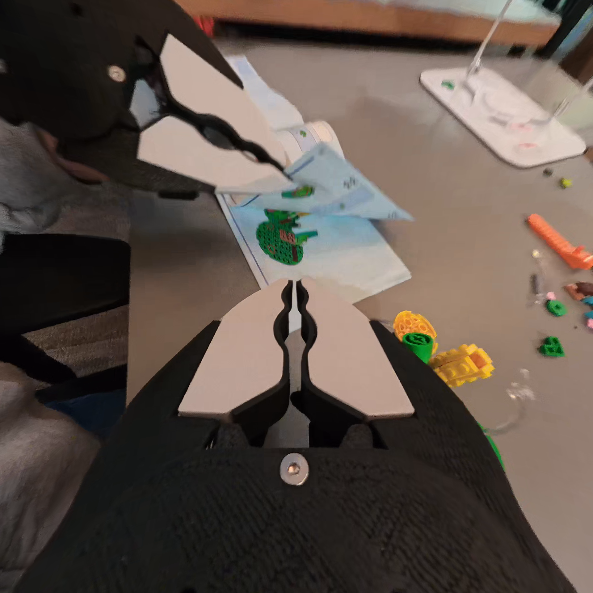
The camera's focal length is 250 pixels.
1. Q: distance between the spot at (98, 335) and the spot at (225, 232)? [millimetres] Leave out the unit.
892
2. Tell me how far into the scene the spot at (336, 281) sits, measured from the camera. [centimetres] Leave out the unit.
20.7
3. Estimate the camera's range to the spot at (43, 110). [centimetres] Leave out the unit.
10.8
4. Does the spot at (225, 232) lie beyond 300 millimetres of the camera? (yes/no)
no
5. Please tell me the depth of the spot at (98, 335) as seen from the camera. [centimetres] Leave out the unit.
84.1
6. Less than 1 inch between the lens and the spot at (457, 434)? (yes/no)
no
